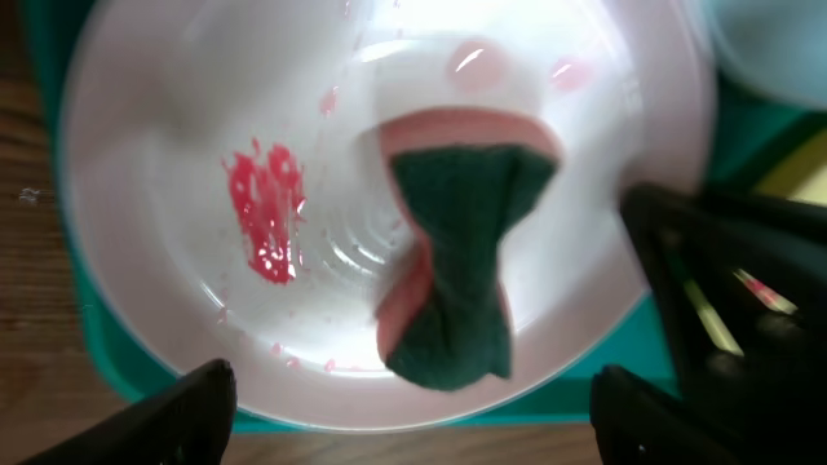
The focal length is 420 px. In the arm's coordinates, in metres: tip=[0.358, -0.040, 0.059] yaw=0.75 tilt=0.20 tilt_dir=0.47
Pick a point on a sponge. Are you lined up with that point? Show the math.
Sponge: pixel (469, 187)
Where the gripper would land: (378, 243)
Offset right in the picture ≈ 0.022 m
Offset up in the picture ≈ 0.032 m
Picture right, in the arm's axes = (cos(yaw), sin(yaw)) = (cos(0.75), sin(0.75)) = (0.732, 0.682)
Picture up, in the arm's axes = (-sin(yaw), cos(yaw)) = (-0.682, 0.732)
Move = offset right · picture right + offset up · picture up = 0.022 · (0.732, 0.682) + 0.032 · (-0.682, 0.732) = (-0.006, 0.038) m
New position = tip + move = (0.358, -0.040) + (-0.006, 0.038) = (0.352, -0.002) m
Length of the move = √((-0.006)² + 0.038²) = 0.038 m
Lined up (within 0.02 m)? 0.038 ≥ 0.02, so no
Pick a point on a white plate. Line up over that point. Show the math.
White plate: pixel (204, 75)
Where the gripper would land: (378, 243)
Offset right in the picture ≈ -0.045 m
Offset up in the picture ≈ 0.058 m
Picture right, in the arm's axes = (cos(yaw), sin(yaw)) = (cos(0.75), sin(0.75)) = (0.732, 0.682)
Picture up, in the arm's axes = (-sin(yaw), cos(yaw)) = (-0.682, 0.732)
Move = offset right · picture right + offset up · picture up = -0.045 · (0.732, 0.682) + 0.058 · (-0.682, 0.732) = (-0.072, 0.012) m
New position = tip + move = (0.358, -0.040) + (-0.072, 0.012) = (0.286, -0.028) m
Length of the move = √((-0.072)² + 0.012²) = 0.073 m
Lined up before the move (within 0.02 m)? 0.073 ≥ 0.02, so no
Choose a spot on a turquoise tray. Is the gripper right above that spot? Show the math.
Turquoise tray: pixel (763, 127)
Where the gripper would land: (378, 243)
Offset right in the picture ≈ 0.151 m
Offset up in the picture ≈ 0.034 m
Picture right, in the arm's axes = (cos(yaw), sin(yaw)) = (cos(0.75), sin(0.75)) = (0.732, 0.682)
Picture up, in the arm's axes = (-sin(yaw), cos(yaw)) = (-0.682, 0.732)
Move = offset right · picture right + offset up · picture up = 0.151 · (0.732, 0.682) + 0.034 · (-0.682, 0.732) = (0.087, 0.128) m
New position = tip + move = (0.358, -0.040) + (0.087, 0.128) = (0.445, 0.088) m
Length of the move = √(0.087² + 0.128²) = 0.155 m
Lined up (within 0.02 m)? 0.155 ≥ 0.02, so no
